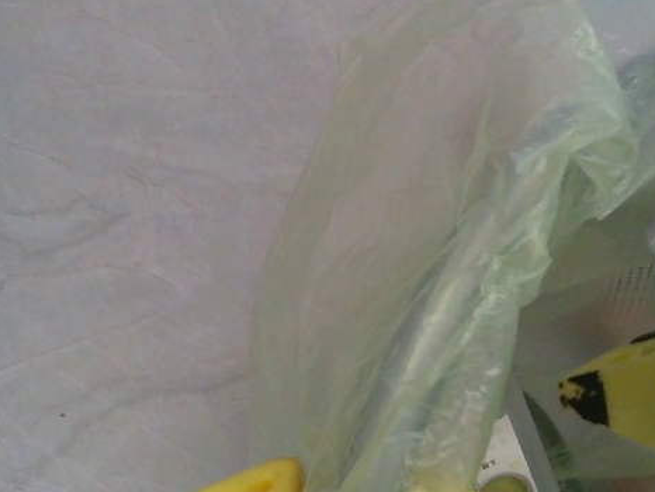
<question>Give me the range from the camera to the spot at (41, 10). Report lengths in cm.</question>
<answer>39.0 cm</answer>
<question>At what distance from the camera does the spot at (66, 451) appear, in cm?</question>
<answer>29.7 cm</answer>
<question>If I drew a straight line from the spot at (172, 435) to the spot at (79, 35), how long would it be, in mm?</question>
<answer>280 mm</answer>
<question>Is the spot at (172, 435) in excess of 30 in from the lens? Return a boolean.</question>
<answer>false</answer>
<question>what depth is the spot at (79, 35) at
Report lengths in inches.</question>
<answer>15.4 in</answer>
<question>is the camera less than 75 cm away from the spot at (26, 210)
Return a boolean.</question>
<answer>true</answer>
